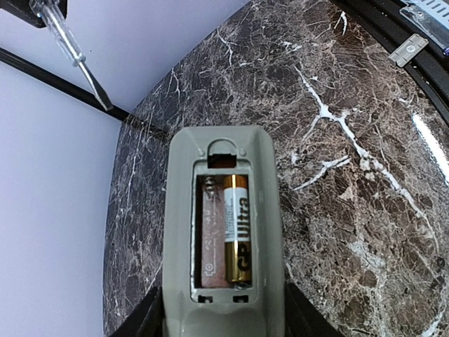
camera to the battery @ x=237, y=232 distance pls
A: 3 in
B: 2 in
A

